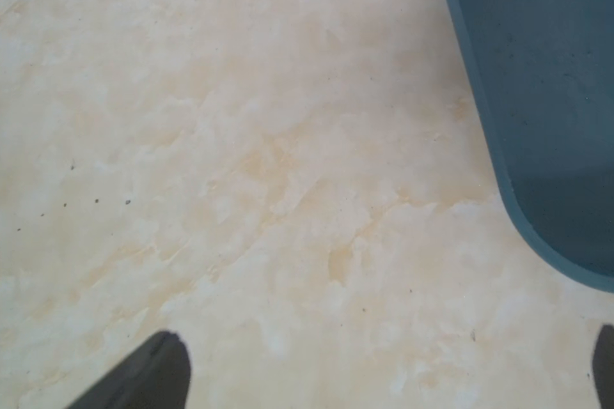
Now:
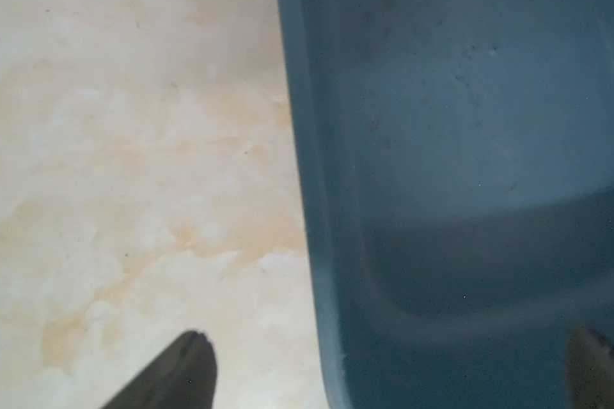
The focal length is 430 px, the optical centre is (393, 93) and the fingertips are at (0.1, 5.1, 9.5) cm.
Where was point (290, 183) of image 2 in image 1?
[465, 155]
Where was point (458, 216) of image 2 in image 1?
[588, 167]
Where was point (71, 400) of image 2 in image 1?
[344, 303]
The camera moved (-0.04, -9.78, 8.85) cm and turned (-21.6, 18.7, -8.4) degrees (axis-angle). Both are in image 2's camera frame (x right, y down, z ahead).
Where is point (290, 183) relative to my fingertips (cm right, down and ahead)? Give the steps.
Same point in image 1: (465, 155)
Lens distortion: small
Corrected for the turn = (465, 155) rotated by (21.6, -18.7, 8.4) degrees = (324, -11)
Parallax in y = -11 − 183 = -194 px
Pixels from centre = -11 − 93 = -104 px
Depth = (focal length × move down − pixels from centre × move ahead) ÷ parallax = (430 × (-9.78) − (-104) × 8.85) ÷ (-194) = (-4205.4 − (-920.4)) ÷ (-194) = -3285 ÷ (-194) = 16.9 cm
Right of the camera ≈ -4.1 cm
Down from the camera ≈ 3.3 cm
Offset = (right, down, depth) − fingertips = (-4.1, 3.3, 16.9) − (0.1, 5.1, 9.5) = (-4.2, -1.8, 7.4) cm
Would the fingertips close on that exact spot? no
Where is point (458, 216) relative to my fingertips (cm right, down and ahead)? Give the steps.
Same point in image 1: (588, 167)
Lens distortion: small
Corrected for the turn = (588, 167) rotated by (21.6, -18.7, 8.4) degrees = (435, 18)
Parallax in y = 18 − 216 = -198 px
Pixels from centre = 18 − 93 = -75 px
Depth = (focal length × move down − pixels from centre × move ahead) ÷ parallax = (430 × (-9.78) − (-75) × 8.85) ÷ (-198) = (-4205.4 − (-663.75)) ÷ (-198) = -3541.65 ÷ (-198) = 17.9 cm
Right of the camera ≈ 2.7 cm
Down from the camera ≈ 4.8 cm
Offset = (right, down, depth) − fingertips = (2.7, 4.8, 17.9) − (0.1, 5.1, 9.5) = (2.6, -0.3, 8.4) cm
Would the fingertips close on that exact spot? no
